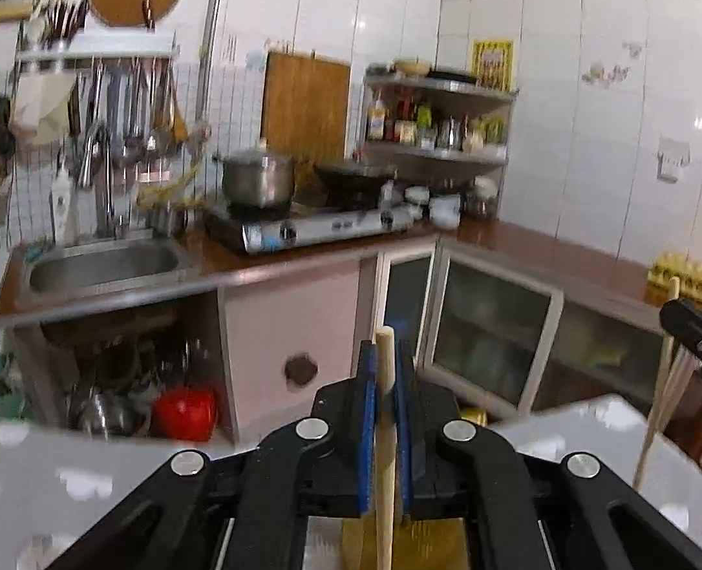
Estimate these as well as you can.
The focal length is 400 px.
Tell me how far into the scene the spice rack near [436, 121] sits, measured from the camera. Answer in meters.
1.839 m
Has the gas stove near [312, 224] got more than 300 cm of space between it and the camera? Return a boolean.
false
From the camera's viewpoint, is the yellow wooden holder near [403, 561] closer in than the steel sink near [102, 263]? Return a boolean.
true
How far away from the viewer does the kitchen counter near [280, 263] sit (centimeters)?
110.4 cm
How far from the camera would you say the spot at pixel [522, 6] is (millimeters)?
1510 mm
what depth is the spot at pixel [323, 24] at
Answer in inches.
58.7 in
